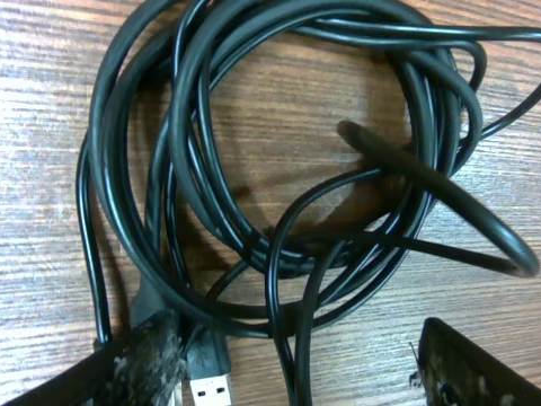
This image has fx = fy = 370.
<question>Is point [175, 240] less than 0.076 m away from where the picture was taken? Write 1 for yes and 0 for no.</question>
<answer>0</answer>
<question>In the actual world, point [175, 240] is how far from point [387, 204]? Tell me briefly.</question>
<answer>My estimate is 0.071 m.</answer>
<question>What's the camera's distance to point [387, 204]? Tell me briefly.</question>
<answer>Maybe 0.126 m.</answer>
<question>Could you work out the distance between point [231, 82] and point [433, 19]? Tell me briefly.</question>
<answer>That's roughly 0.073 m.</answer>
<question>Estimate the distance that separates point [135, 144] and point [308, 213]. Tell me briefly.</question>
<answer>I get 0.056 m.</answer>
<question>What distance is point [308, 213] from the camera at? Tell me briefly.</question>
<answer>Estimated at 0.121 m.</answer>
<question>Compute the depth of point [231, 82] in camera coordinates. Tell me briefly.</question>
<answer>Its depth is about 0.107 m.</answer>
